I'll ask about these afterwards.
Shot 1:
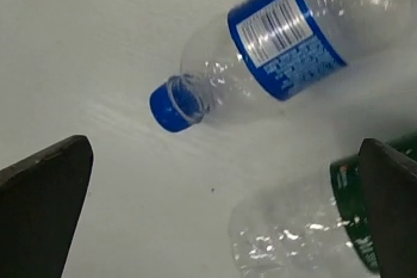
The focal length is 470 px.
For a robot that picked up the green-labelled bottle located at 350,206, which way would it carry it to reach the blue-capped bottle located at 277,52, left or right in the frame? left
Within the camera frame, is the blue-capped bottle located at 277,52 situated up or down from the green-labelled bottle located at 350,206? up
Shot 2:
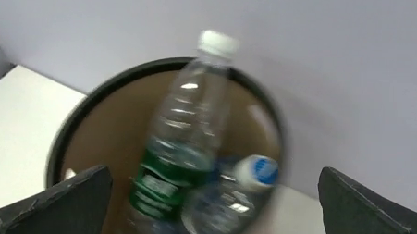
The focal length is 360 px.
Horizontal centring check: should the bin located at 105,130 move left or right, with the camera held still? right
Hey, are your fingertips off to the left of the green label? no
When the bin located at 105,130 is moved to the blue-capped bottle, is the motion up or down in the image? down
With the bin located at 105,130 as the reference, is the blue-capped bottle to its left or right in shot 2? right
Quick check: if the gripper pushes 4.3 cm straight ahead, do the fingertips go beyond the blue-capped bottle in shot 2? no
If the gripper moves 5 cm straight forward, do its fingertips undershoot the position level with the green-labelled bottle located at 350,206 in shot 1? no
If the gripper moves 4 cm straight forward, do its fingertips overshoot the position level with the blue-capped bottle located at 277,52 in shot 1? no
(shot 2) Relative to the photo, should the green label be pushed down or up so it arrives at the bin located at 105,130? up
